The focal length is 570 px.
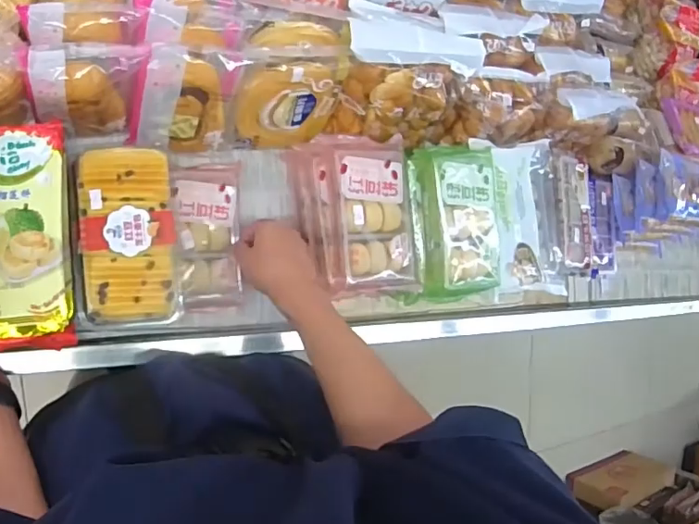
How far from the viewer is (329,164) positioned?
0.651 metres

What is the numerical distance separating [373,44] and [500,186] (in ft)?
0.779

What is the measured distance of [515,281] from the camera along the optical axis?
0.715 metres

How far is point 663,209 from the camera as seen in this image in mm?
836

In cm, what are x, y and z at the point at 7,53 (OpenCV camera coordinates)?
(-30.1, -21.0, 43.6)

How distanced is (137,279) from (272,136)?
252 mm

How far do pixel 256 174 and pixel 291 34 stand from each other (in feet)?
0.639

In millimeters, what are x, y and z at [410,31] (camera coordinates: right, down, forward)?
(86, -271, 636)

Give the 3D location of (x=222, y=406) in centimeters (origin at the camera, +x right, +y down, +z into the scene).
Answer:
(-10.3, 11.8, 44.5)

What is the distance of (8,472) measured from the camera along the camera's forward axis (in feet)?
1.328

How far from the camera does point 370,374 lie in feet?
1.607

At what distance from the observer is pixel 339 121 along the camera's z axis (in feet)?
2.415

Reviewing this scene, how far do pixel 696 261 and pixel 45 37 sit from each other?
1.294m

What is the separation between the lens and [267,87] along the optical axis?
632 millimetres

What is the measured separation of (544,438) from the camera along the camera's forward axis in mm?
1826

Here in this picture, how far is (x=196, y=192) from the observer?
639mm
